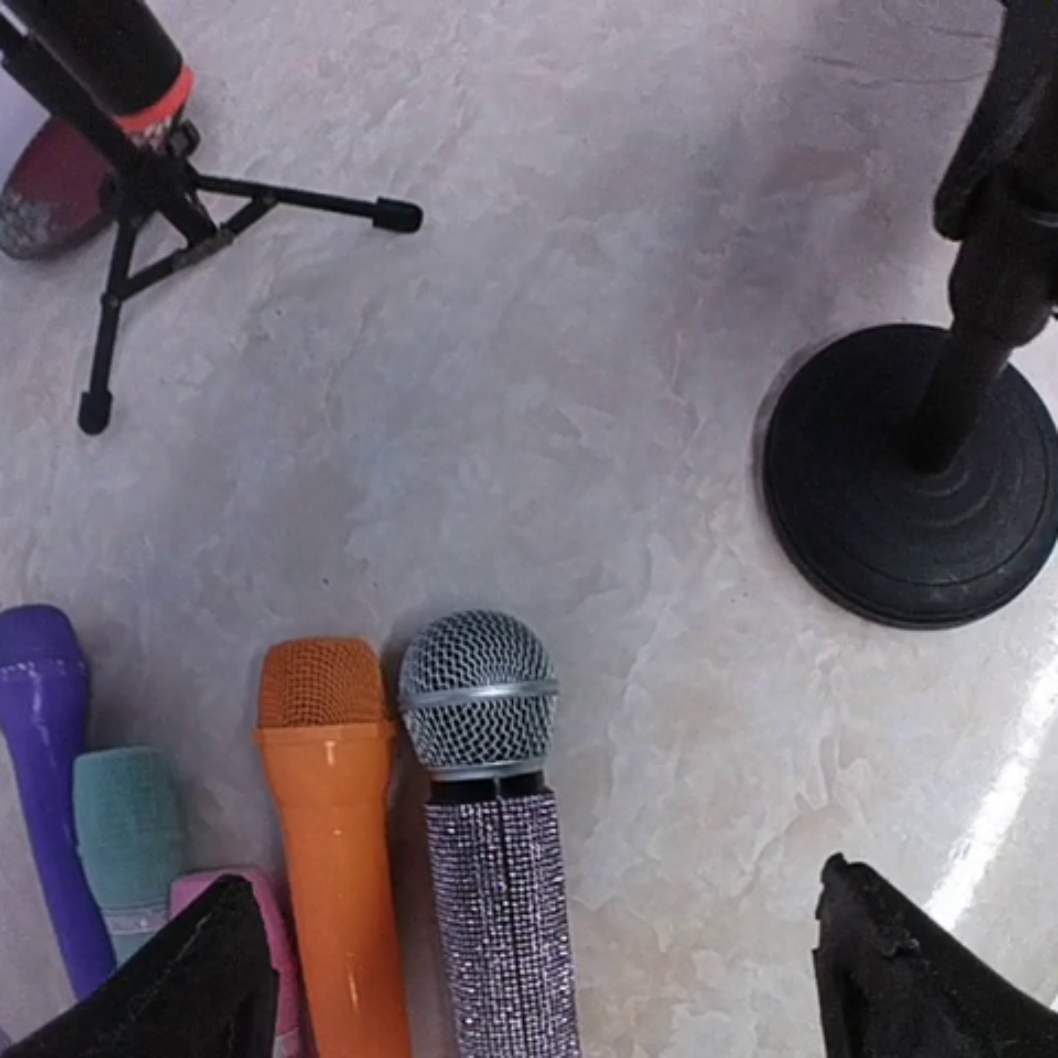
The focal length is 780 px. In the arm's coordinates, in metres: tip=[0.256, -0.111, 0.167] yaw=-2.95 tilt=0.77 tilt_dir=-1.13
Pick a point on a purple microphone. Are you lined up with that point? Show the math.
Purple microphone: pixel (38, 682)
Where the gripper would land if lowered vertically: (660, 814)
Offset right in the image: about -0.239 m
Offset up in the image: about 0.044 m
Image right, in the arm's axes = (cos(yaw), sin(yaw)) = (cos(-2.95), sin(-2.95)) = (-0.982, -0.190)
Image up, in the arm's axes = (-sin(yaw), cos(yaw)) = (0.190, -0.982)
Move = offset right * image right + offset up * image up = -0.239 * (-0.982, -0.190) + 0.044 * (0.190, -0.982) = (0.243, 0.002) m
Goal = tip + move = (0.256, -0.111) + (0.243, 0.002) = (0.499, -0.109) m
Length of the move = sqrt(0.243^2 + 0.002^2) = 0.243 m
Lined up (within 0.02 m)? 0.243 >= 0.02, so no
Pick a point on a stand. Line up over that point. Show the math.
Stand: pixel (157, 181)
Where the gripper would land if lowered vertically: (660, 814)
Offset right in the image: about -0.183 m
Offset up in the image: about 0.249 m
Image right, in the arm's axes = (cos(yaw), sin(yaw)) = (cos(-2.95), sin(-2.95)) = (-0.982, -0.190)
Image up, in the arm's axes = (-sin(yaw), cos(yaw)) = (0.190, -0.982)
Move = offset right * image right + offset up * image up = -0.183 * (-0.982, -0.190) + 0.249 * (0.190, -0.982) = (0.227, -0.210) m
Goal = tip + move = (0.256, -0.111) + (0.227, -0.210) = (0.483, -0.321) m
Length of the move = sqrt(0.227^2 + (-0.210)^2) = 0.309 m
Lined up before the move (within 0.02 m)? 0.309 >= 0.02, so no
